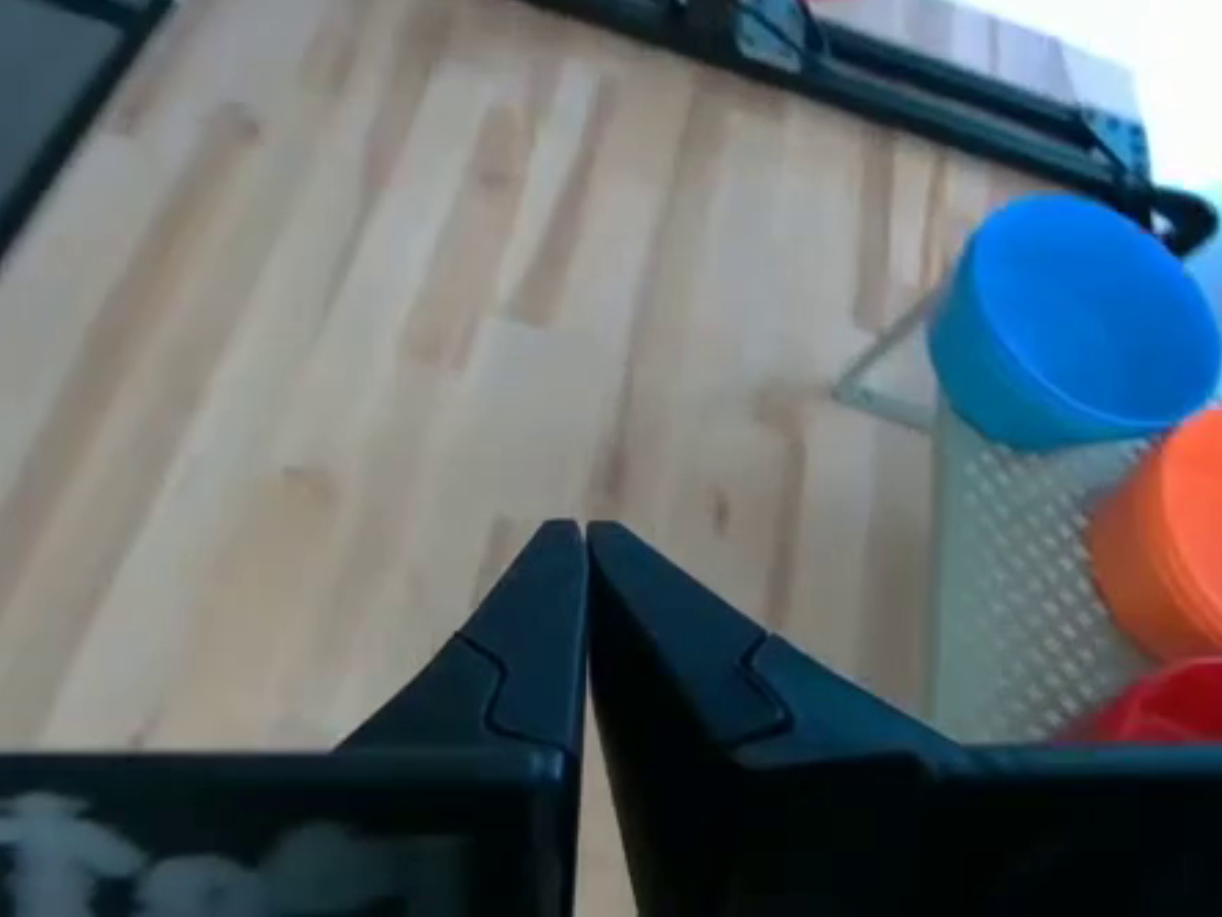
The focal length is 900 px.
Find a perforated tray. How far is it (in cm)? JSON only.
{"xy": [1033, 656], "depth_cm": 38.1}
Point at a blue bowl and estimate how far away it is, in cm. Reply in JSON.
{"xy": [1077, 351], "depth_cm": 43.7}
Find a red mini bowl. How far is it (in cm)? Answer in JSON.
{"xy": [1212, 698], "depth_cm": 34.1}
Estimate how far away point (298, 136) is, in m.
0.60
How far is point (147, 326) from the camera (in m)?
0.52
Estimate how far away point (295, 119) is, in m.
0.61
